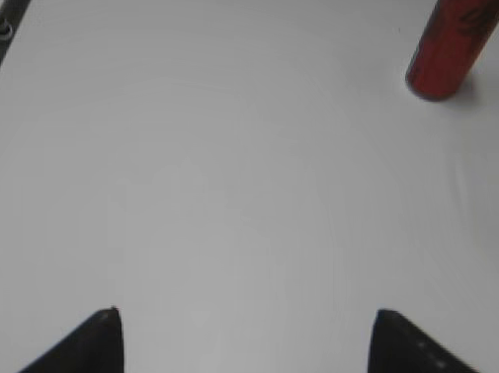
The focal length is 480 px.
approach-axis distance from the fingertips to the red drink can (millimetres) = 355
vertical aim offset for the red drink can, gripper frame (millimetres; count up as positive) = 85
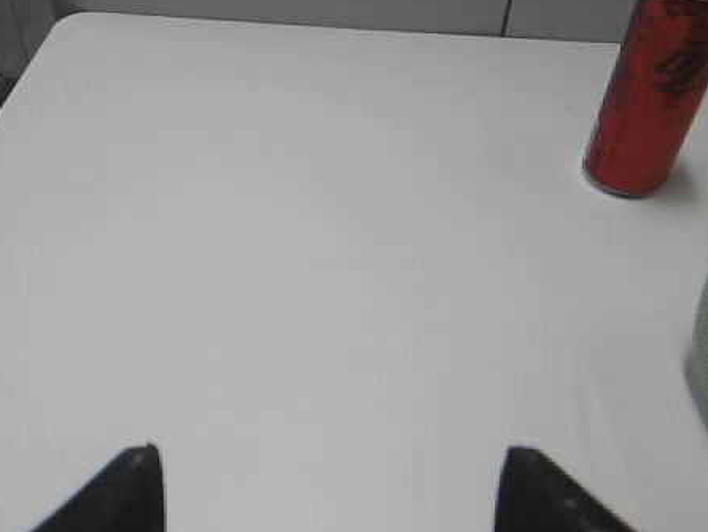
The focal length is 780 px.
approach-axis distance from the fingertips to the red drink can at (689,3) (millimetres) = 360
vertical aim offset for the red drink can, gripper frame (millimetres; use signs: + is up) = 73
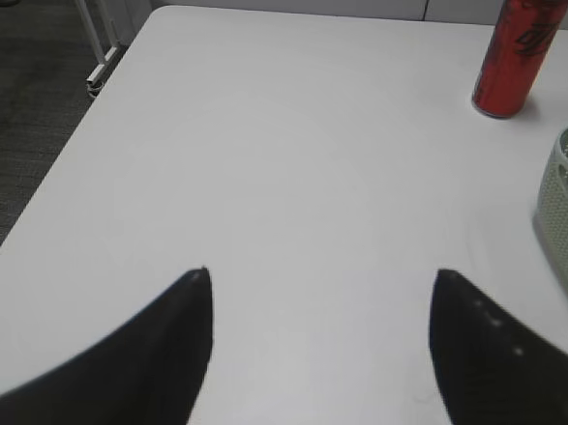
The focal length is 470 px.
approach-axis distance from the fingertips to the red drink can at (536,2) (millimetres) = 362
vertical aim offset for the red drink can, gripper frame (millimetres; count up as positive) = 71
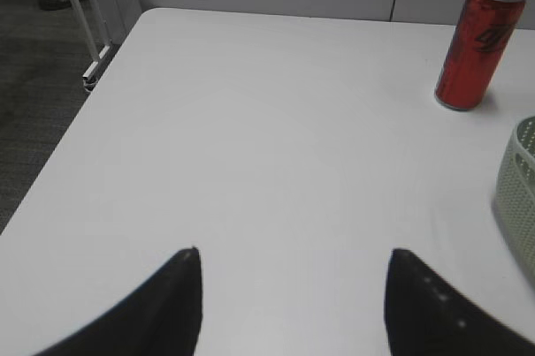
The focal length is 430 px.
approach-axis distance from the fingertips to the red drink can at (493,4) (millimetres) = 361
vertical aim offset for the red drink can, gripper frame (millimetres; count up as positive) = 71
